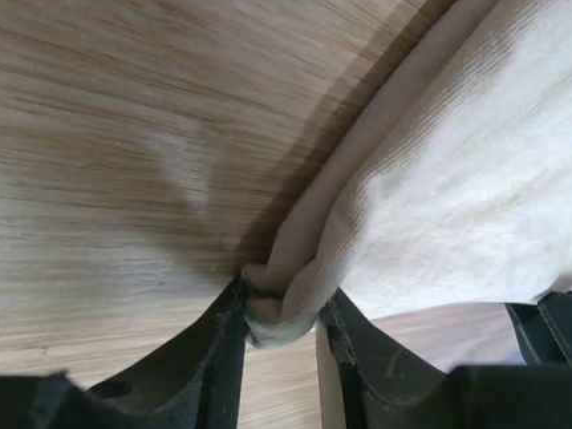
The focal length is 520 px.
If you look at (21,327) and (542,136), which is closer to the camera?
(21,327)

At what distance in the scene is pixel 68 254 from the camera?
0.342ft

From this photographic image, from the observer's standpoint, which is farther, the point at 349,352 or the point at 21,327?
the point at 21,327

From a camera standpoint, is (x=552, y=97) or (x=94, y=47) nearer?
(x=94, y=47)

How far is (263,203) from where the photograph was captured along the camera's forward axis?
0.12m

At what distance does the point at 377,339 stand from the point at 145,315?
69mm

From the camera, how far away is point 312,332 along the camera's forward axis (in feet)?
0.71

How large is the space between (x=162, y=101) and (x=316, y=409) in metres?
0.32

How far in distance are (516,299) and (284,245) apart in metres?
0.17

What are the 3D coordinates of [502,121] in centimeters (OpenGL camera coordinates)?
(5.0, 2.1, -11.8)

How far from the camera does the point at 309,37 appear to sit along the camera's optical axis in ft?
0.29

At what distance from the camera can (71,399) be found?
0.113 ft

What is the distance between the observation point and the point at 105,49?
0.07 meters

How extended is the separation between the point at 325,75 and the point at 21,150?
0.174ft

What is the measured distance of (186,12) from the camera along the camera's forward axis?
7.4cm

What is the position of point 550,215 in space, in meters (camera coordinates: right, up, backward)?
(0.100, -0.001, -0.194)

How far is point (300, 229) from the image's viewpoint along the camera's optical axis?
0.12 metres

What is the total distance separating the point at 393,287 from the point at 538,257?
0.290 feet

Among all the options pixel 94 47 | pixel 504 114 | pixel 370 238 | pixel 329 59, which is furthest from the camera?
pixel 370 238

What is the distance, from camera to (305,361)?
247 mm

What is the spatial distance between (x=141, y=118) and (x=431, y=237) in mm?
100

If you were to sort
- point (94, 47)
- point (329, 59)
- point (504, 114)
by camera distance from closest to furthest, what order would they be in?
point (94, 47)
point (329, 59)
point (504, 114)

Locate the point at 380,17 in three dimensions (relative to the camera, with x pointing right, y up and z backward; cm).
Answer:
(1.7, 3.4, -9.2)
